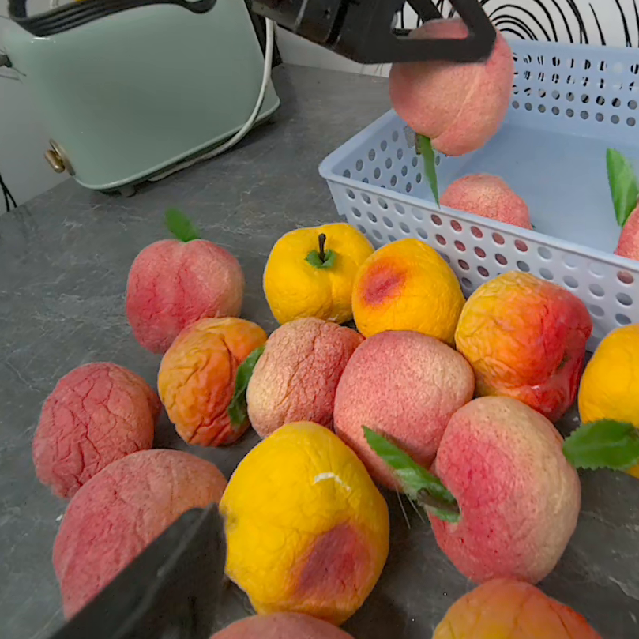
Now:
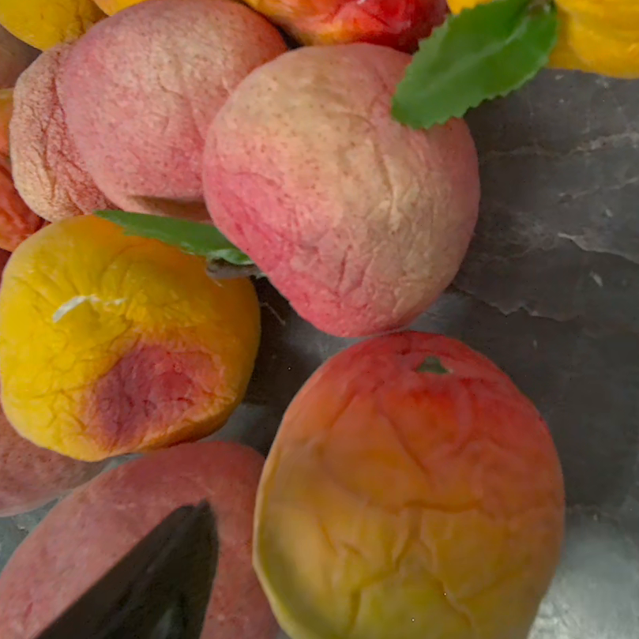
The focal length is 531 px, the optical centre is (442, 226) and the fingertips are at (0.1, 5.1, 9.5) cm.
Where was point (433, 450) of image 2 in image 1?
out of view
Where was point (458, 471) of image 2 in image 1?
out of view
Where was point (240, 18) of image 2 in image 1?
[466, 364]
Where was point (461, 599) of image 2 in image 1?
out of view
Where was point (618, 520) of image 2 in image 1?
out of view
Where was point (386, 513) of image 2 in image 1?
out of view
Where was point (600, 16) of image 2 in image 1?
out of view
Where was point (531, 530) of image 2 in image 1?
out of view
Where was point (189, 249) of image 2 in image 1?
[403, 476]
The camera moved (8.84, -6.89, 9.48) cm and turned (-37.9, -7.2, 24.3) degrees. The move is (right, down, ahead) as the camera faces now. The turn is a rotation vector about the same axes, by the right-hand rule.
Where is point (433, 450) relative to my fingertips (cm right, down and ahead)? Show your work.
Same point in image 1: out of view, so can't triangulate
Estimated depth ~ 9.4 cm
Right of the camera ~ -0.2 cm
Down from the camera ~ 3.7 cm
Offset = (right, down, depth) - fingertips = (-0.2, 3.7, 9.4) - (0.1, 5.1, 9.5) = (-0.3, -1.4, -0.1) cm
Is that point where the fingertips would close? maybe
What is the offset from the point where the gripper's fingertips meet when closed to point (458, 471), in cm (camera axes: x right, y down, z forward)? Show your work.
Same point in image 1: out of view, so can't triangulate
Estimated depth ~ 9.4 cm
Right of the camera ~ 0.3 cm
Down from the camera ~ 4.0 cm
Offset = (right, down, depth) - fingertips = (0.3, 4.0, 9.4) - (0.1, 5.1, 9.5) = (0.2, -1.1, -0.1) cm
Is that point where the fingertips would close? yes
